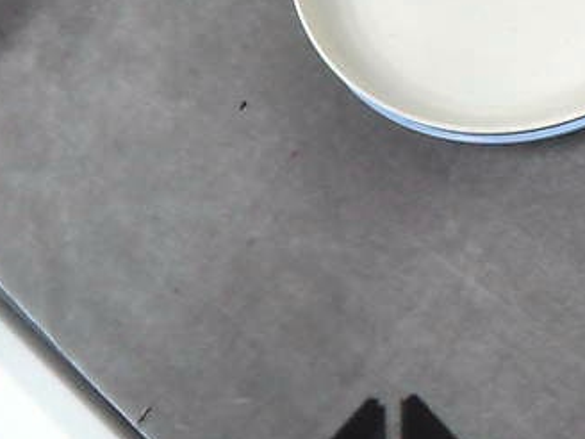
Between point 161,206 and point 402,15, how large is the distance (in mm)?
153

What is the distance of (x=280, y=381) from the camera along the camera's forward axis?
35.9 centimetres

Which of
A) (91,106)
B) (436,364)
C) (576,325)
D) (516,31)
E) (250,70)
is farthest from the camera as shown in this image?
(91,106)

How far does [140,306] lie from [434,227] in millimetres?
152

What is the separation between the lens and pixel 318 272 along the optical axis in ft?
1.21

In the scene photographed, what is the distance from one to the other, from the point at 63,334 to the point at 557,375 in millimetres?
244

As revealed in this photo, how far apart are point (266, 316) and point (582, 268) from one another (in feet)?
0.47

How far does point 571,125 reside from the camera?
12.46 inches

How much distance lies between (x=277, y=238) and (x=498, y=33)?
0.14 meters

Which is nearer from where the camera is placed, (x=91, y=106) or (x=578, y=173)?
(x=578, y=173)

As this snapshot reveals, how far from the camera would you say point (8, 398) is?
418 mm

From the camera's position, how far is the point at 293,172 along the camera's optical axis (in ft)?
1.28

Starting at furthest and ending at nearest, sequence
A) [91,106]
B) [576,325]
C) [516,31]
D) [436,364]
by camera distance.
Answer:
[91,106] > [516,31] > [436,364] > [576,325]

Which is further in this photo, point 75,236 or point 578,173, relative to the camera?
point 75,236

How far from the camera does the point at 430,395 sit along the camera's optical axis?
327 millimetres

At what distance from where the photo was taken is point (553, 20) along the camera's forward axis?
34.6cm

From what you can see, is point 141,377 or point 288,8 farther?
point 288,8

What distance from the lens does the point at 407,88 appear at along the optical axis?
0.36 metres

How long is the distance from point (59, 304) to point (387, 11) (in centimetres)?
22.0

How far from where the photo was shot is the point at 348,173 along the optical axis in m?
0.38

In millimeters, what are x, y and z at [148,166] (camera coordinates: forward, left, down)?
(428, 73, -27)

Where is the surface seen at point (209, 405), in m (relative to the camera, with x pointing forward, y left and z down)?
(0.371, 0.037, 0.085)

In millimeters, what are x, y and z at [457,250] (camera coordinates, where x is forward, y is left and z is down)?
(341, -71, 13)
